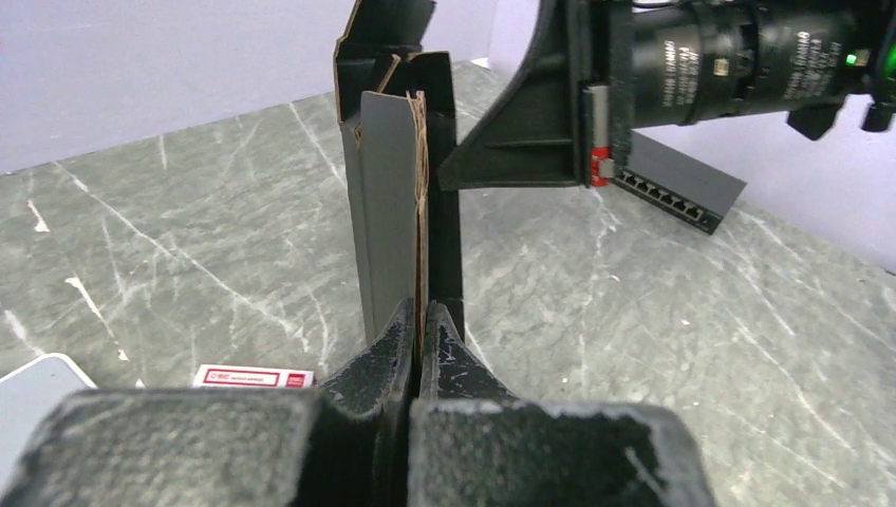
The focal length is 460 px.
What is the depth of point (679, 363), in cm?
35.0
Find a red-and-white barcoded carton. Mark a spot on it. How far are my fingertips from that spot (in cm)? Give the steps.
Where the fingertips would meet: pixel (428, 310), depth ≈ 14.9 cm
Red-and-white barcoded carton: pixel (216, 375), depth ≈ 27.3 cm
Ahead = object depth − fingertip depth = 27.3 − 14.9 = 12.4 cm
Right of the fingertips ≈ -13.3 cm
Down from the fingertips ≈ 5.4 cm
Total distance = √(ahead² + right² + down²) = √(12.4² + (-13.3)² + 5.4²) = 19.0 cm
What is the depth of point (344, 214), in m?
0.421
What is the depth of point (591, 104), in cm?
21.6
